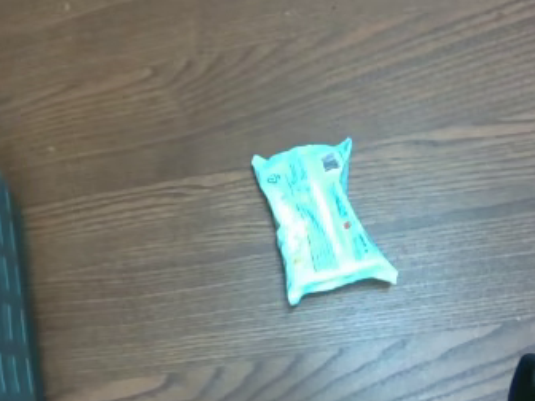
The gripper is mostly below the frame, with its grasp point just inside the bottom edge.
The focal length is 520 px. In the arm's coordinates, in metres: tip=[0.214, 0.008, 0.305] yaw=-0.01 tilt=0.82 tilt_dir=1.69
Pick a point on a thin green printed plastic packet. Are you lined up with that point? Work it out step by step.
Thin green printed plastic packet: pixel (331, 256)
Where the gripper would land if lowered vertically: (281, 389)
Error right in the image ≈ 0.040 m
Error up in the image ≈ 0.094 m
Image right, in the arm's axes = (cos(yaw), sin(yaw)) = (cos(-0.01), sin(-0.01)) = (1.000, -0.010)
Image up, in the arm's axes = (-sin(yaw), cos(yaw)) = (0.010, 1.000)
Move = error right × image right + error up × image up = 0.040 × (1.000, -0.010) + 0.094 × (0.010, 1.000) = (0.041, 0.094) m
Goal = tip + move = (0.214, 0.008) + (0.041, 0.094) = (0.255, 0.102) m
Length of the move = √(0.041² + 0.094²) = 0.103 m
Lined up (within 0.02 m)? 0.103 ≥ 0.02, so no
